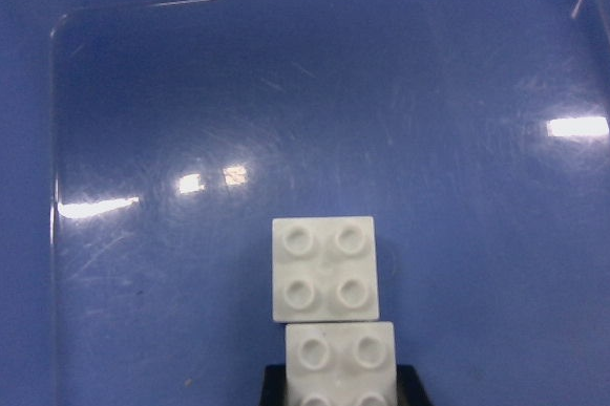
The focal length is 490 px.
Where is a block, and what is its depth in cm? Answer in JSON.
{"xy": [341, 372], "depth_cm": 14.0}
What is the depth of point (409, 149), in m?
0.18
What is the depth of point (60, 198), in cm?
17.5
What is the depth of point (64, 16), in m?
0.19
